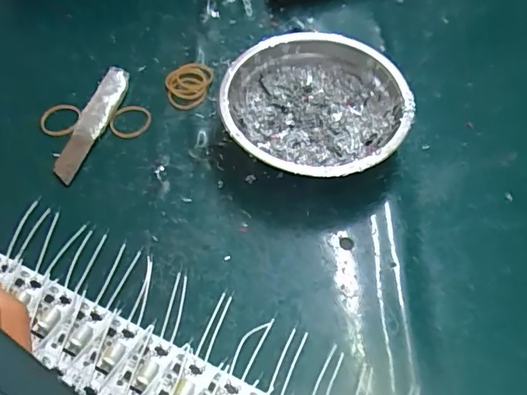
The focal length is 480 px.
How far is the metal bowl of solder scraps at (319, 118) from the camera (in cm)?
34.0
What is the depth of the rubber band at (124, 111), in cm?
36.7
